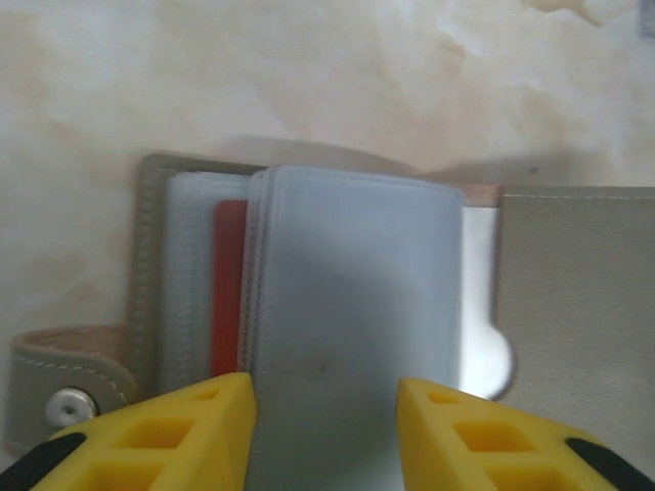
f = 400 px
**Tell me the end-effector-frame translation to the snap.
A: left 6 cm, down 0 cm, back 0 cm
B: right 6 cm, down 0 cm, back 0 cm**
A

**Tell me the end-effector-frame translation to the red credit card.
A: left 3 cm, up 1 cm, forward 3 cm
B: right 3 cm, up 1 cm, forward 3 cm**
A

